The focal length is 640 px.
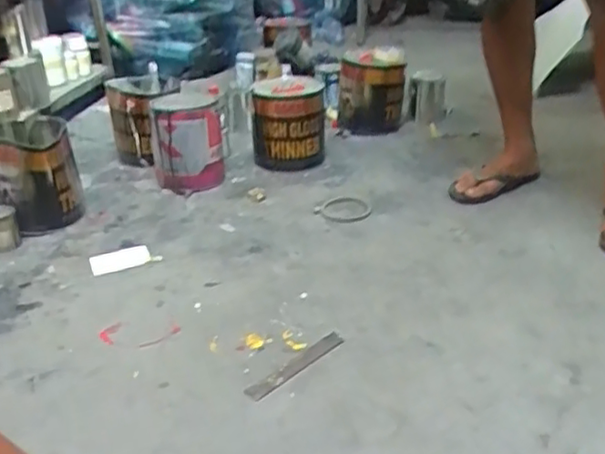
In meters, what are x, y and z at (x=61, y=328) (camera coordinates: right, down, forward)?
(-0.385, 0.162, 1.027)

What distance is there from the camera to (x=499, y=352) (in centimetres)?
90.6

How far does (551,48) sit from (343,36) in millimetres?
1167

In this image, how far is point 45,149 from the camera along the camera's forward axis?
4.271 feet

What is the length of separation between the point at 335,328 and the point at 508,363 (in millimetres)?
256

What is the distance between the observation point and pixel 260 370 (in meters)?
0.923

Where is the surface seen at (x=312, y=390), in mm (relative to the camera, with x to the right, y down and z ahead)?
(13, 224, 882)

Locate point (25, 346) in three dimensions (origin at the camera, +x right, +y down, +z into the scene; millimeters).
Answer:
(-449, 195, 1045)

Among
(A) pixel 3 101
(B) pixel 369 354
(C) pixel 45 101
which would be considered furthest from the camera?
(C) pixel 45 101

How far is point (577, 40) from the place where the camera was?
1874mm

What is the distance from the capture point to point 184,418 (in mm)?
854

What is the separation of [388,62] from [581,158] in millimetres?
539

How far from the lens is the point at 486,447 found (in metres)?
0.773

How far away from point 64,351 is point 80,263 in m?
0.301

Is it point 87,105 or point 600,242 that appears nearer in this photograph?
point 600,242

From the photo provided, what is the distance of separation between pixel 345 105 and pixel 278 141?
302mm

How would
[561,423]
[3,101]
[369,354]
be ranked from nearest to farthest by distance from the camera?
1. [561,423]
2. [369,354]
3. [3,101]

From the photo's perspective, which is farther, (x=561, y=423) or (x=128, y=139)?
(x=128, y=139)

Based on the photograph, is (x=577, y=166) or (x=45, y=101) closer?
(x=577, y=166)

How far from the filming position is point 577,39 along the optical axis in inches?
73.61

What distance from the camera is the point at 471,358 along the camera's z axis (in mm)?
893

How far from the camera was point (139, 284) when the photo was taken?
1166 mm

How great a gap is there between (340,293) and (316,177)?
1.765ft
